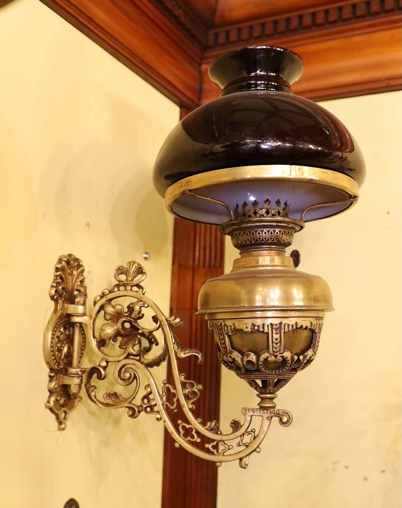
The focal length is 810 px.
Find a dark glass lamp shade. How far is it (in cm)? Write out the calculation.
Pixel: (258, 144)
Edges: (159, 151), (353, 139)
Apparent size = sqrt((353 - 159)^2 + (151 - 139)^2) = 194 px
True size: about 23.9 cm
Distance = focal length * true size / apparent size = 810 * 23.9 / 194 = 99.8 cm
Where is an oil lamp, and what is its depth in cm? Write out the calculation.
Pixel: (264, 290)
Edges: (139, 415), (300, 61)
Apparent size = sqrt((300 - 139)^2 + (415 - 61)^2) = 389 px
True size: about 49.3 cm
Distance = focal length * true size / apparent size = 810 * 49.3 / 389 = 102.7 cm
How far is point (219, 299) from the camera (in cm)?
100.4
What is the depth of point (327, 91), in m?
1.405
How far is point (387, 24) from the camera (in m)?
1.358
